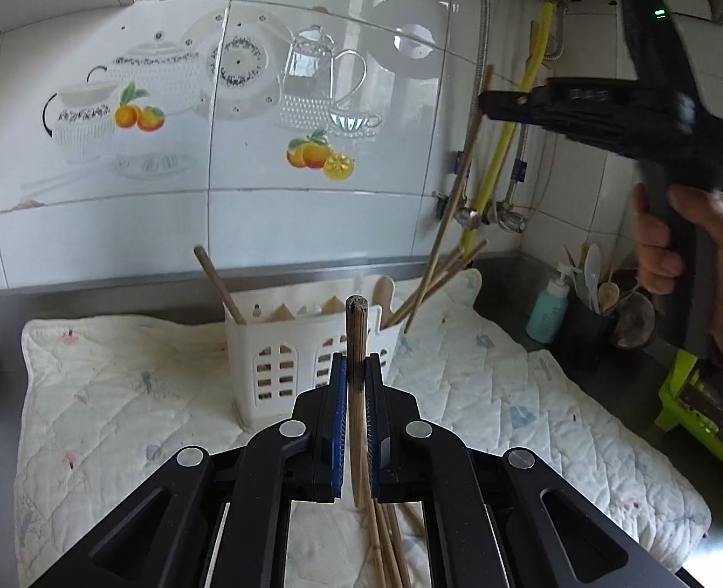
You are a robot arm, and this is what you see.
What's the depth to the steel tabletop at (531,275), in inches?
Estimated at 26.8 in.
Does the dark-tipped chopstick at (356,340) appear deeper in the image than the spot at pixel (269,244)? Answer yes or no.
no
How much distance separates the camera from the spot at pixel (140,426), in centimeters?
The depth is 28.9 cm.
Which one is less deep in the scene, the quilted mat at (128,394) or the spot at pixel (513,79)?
Going with the quilted mat at (128,394).
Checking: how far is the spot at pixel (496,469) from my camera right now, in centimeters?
Close to 7.0 cm.
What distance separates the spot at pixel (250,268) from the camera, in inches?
The camera is 17.3 in from the spot at pixel (250,268).
